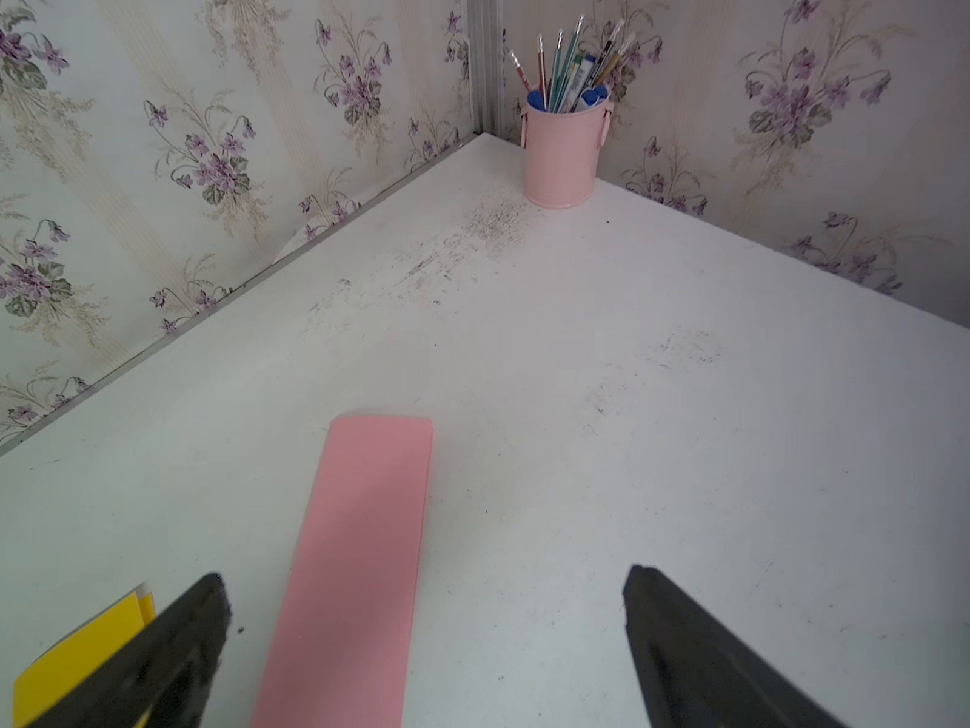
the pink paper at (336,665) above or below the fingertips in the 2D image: Below.
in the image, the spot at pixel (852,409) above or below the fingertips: Above.
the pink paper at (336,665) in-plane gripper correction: 2.8 inches left / 9.2 inches down.
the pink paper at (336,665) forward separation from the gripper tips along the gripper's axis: 4.3 inches.
